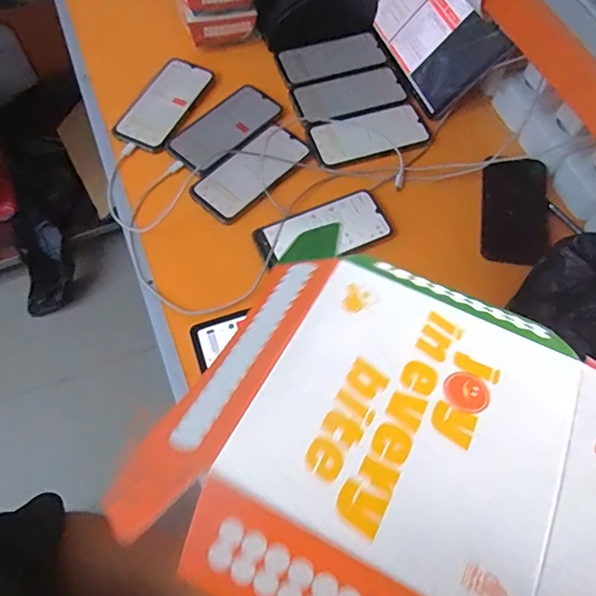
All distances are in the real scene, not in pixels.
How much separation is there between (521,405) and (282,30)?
0.74 meters

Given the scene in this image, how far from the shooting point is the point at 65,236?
4.886 ft

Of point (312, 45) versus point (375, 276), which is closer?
point (375, 276)

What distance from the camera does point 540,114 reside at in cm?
68.3

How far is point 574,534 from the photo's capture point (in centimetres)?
16.3

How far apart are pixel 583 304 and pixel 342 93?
442 mm

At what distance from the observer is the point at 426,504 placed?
0.17m

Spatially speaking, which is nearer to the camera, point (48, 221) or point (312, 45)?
point (312, 45)

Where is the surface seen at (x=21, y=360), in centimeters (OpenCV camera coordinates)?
(-86.8, 19.7, 158.5)

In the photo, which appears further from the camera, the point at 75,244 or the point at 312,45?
the point at 75,244

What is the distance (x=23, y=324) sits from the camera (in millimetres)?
1544

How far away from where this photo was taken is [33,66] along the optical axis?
1.79 metres

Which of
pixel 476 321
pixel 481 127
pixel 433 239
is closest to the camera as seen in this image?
pixel 476 321

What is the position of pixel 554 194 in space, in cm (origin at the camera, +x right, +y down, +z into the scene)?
(34.7, -13.9, 68.3)

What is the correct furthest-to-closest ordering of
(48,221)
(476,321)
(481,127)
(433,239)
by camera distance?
1. (48,221)
2. (481,127)
3. (433,239)
4. (476,321)

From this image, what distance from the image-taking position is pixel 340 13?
77.8cm

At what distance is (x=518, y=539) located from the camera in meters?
0.16

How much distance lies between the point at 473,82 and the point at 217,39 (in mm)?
390

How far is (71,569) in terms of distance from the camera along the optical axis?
29.7cm

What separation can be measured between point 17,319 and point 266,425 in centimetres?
159.8

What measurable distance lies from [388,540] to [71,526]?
0.26 meters

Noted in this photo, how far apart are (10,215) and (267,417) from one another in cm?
155.4

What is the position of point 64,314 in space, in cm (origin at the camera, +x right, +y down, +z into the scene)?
(-71.6, 5.0, 154.6)
